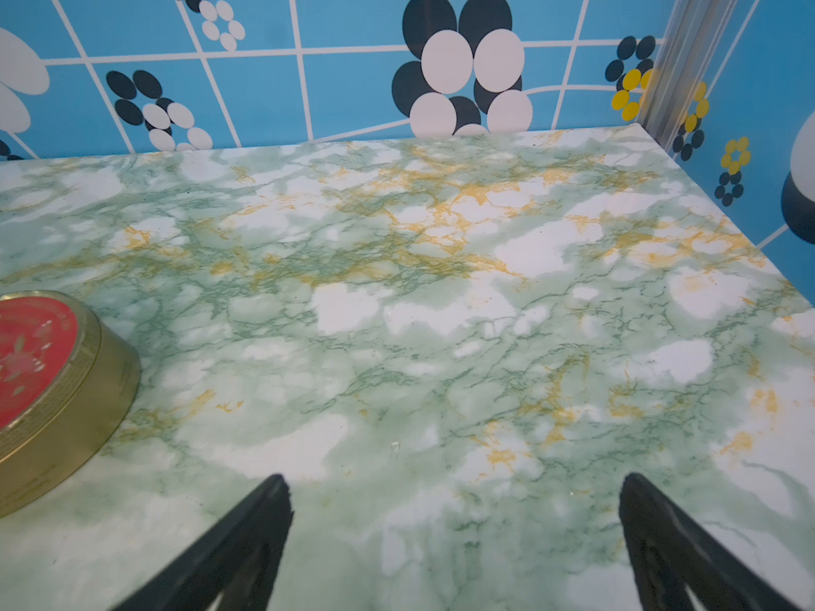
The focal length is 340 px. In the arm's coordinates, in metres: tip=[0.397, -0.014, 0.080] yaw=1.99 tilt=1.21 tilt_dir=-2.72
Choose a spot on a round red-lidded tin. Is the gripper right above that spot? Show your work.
Round red-lidded tin: pixel (45, 399)
Going straight down, the gripper lands at: (442, 541)
Offset right in the image ≈ -0.167 m
Offset up in the image ≈ 0.042 m
Image right, in the arm's axes = (cos(yaw), sin(yaw)) = (cos(1.99), sin(1.99)) = (-0.407, 0.913)
Image up, in the arm's axes = (-sin(yaw), cos(yaw)) = (-0.913, -0.407)
Move = offset right * image right + offset up * image up = -0.167 * (-0.407, 0.913) + 0.042 * (-0.913, -0.407) = (0.030, -0.170) m
Goal = tip + move = (0.397, -0.014) + (0.030, -0.170) = (0.427, -0.184) m
Distance to move = sqrt(0.030^2 + (-0.170)^2) = 0.173 m
Lined up (within 0.02 m)? 0.173 >= 0.02, so no
